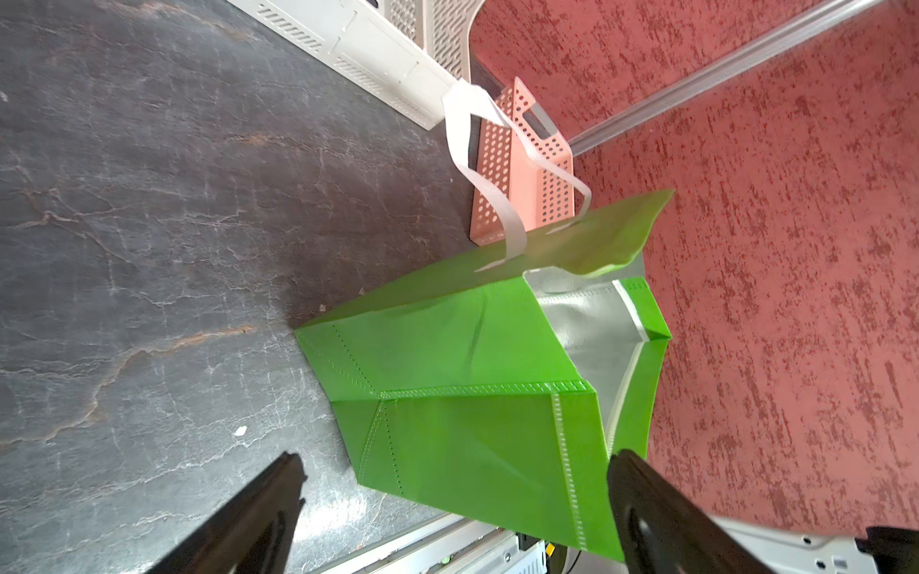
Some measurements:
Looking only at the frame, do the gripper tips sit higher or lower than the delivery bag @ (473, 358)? In the frame, the gripper tips appear lower than the delivery bag @ (473, 358).
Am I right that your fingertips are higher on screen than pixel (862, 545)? Yes.
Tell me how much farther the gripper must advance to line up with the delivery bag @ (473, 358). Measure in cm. Estimated 8.0 cm.
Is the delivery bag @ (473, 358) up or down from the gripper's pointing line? Move down.
